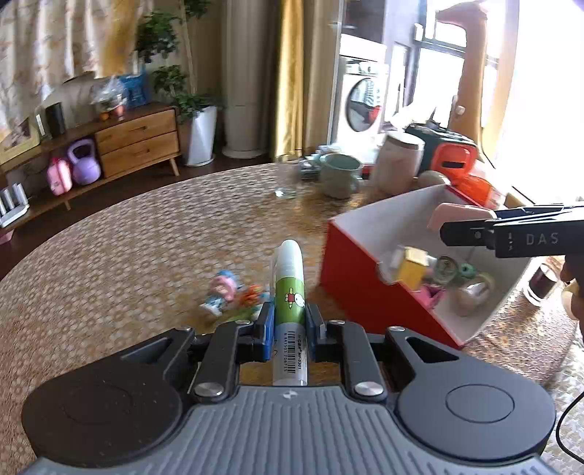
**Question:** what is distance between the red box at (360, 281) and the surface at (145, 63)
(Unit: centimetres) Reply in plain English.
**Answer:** Close to 175.8 cm.

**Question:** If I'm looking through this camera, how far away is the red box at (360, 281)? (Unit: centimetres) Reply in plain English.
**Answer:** 29.6 cm.

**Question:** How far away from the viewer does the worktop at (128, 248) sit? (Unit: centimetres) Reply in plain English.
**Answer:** 41.8 cm, roughly.

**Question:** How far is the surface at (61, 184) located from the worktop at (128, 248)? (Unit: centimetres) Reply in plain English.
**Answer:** approx 124.6 cm

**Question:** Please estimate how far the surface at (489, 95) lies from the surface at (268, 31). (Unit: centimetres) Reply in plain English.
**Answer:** About 129.1 cm.

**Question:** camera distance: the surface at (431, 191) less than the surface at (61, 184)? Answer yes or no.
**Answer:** Yes

